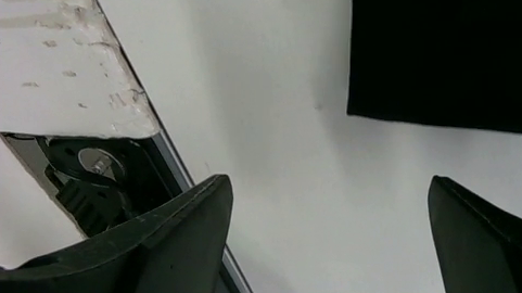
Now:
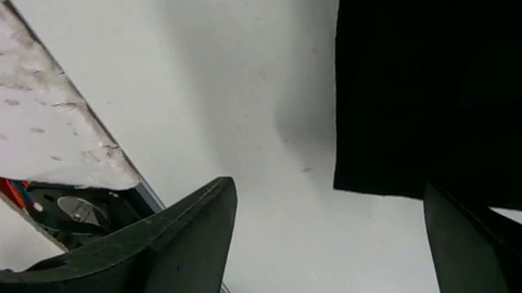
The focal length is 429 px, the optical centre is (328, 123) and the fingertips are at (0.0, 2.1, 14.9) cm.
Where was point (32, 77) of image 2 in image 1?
[73, 15]
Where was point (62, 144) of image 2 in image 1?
[91, 89]
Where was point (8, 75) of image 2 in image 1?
[51, 13]
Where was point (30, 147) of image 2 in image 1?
[60, 94]
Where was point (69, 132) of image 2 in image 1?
[100, 74]
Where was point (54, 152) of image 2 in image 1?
[82, 98]
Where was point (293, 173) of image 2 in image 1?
[307, 113]
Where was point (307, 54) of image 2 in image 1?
out of view
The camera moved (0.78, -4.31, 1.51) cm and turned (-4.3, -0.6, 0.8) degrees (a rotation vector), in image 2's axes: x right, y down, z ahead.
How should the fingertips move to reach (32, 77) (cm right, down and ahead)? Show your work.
In image 1: (73, 15)
Lens distortion: small
With the camera's turn undone = (73, 15) rotated by (4.3, 0.6, -0.8) degrees = (72, -16)
Shift in y = -16 - 77 = -93 px
Pixels from centre = -16 - 123 = -139 px
Depth = (focal length * move down - pixels from centre * move ahead) / shift = (429 * (-4.31) - (-139) * 1.51) / (-93) = (-1848.99 - (-209.89)) / (-93) = -1639.1 / (-93) = 17.6 cm
Right of the camera: about -12.3 cm
Down from the camera: about -1.9 cm
From the fingertips = (right, down, depth) - fingertips = (-12.3, -1.9, 17.6) - (0.0, 2.1, 14.9) = (-12.3, -4.0, 2.7) cm
Between the fingers? no
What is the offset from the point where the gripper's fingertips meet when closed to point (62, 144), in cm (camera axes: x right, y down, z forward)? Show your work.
In image 1: (91, 89)
Lens distortion: small
With the camera's turn undone = (91, 89) rotated by (4.3, 0.6, -0.8) degrees = (94, 60)
Shift in y = 60 - 144 = -84 px
Pixels from centre = 60 - 123 = -63 px
Depth = (focal length * move down - pixels from centre * move ahead) / shift = (429 * (-4.31) - (-63) * 1.51) / (-84) = (-1848.99 - (-95.13)) / (-84) = -1753.86 / (-84) = 20.9 cm
Right of the camera: about -13.2 cm
Down from the camera: about 1.1 cm
From the fingertips = (right, down, depth) - fingertips = (-13.2, 1.1, 20.9) - (0.0, 2.1, 14.9) = (-13.2, -1.0, 6.0) cm
Between the fingers? no
